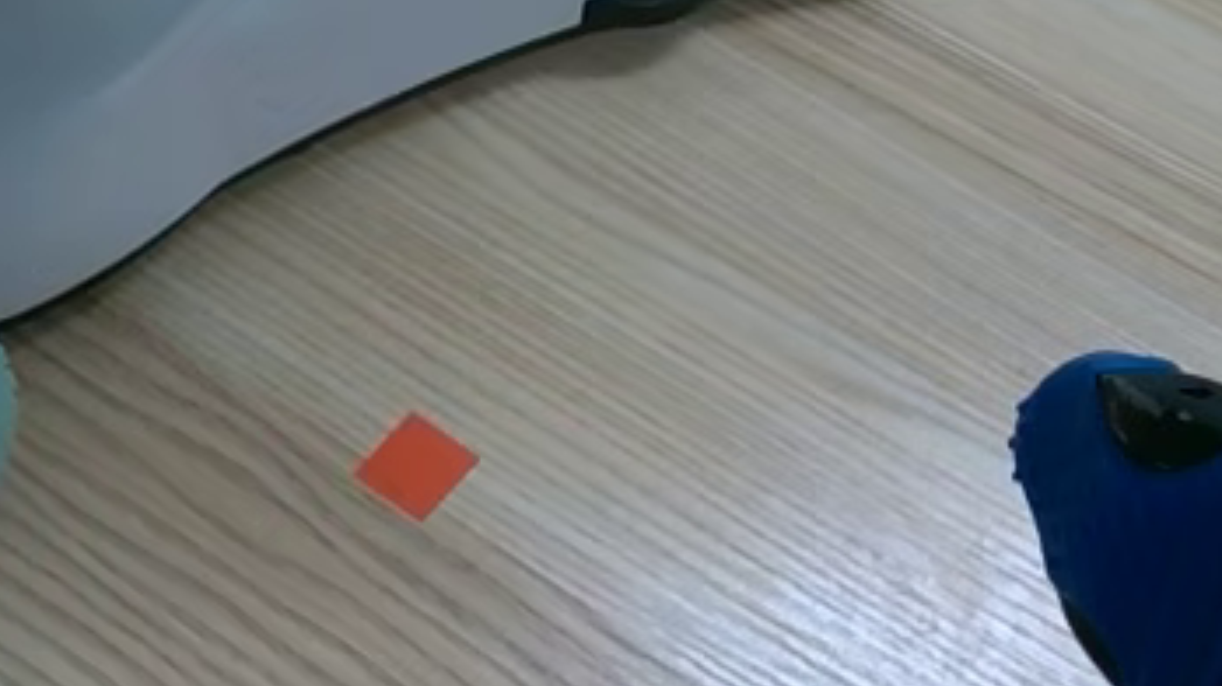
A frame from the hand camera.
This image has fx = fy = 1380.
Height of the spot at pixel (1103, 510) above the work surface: 18.7 centimetres.
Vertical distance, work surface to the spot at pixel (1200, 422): 19.9 centimetres.
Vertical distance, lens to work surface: 27.7 centimetres.
